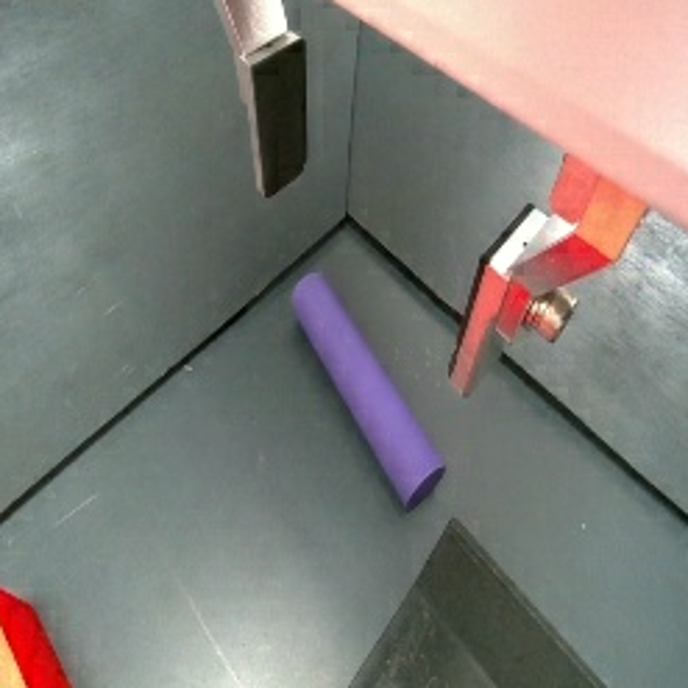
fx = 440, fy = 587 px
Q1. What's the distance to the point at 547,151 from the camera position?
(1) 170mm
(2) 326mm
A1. (2) 326mm

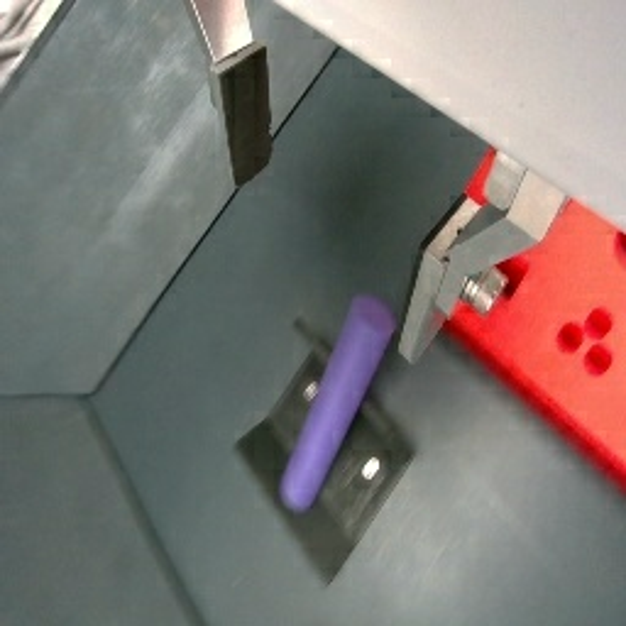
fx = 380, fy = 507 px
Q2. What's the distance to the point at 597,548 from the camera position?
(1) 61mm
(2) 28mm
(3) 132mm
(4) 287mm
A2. (4) 287mm

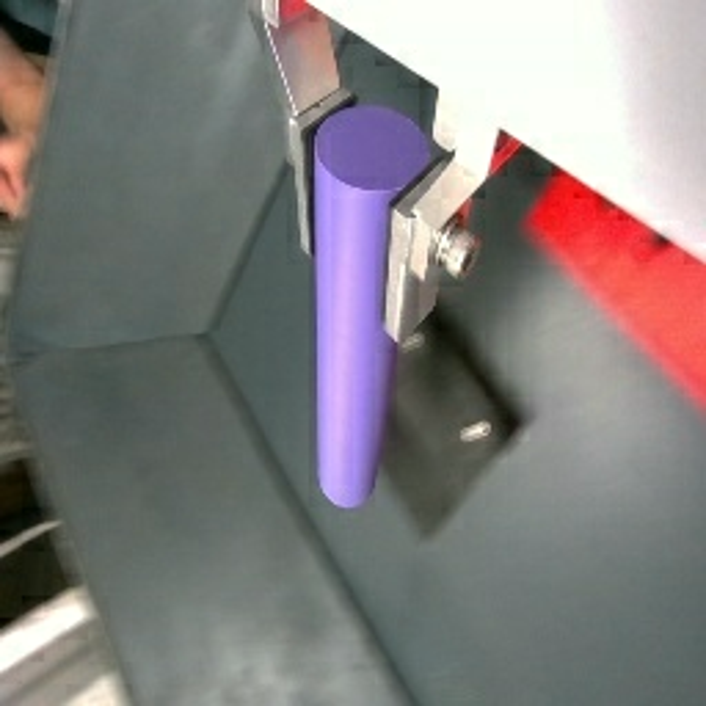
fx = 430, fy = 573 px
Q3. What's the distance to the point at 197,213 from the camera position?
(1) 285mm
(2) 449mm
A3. (2) 449mm

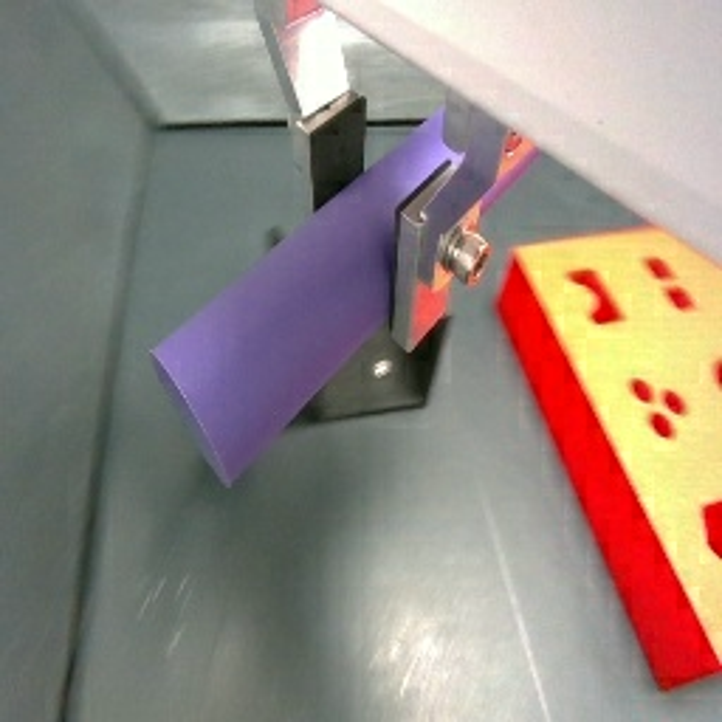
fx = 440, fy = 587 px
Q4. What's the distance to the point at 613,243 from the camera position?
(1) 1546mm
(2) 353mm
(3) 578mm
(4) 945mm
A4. (2) 353mm

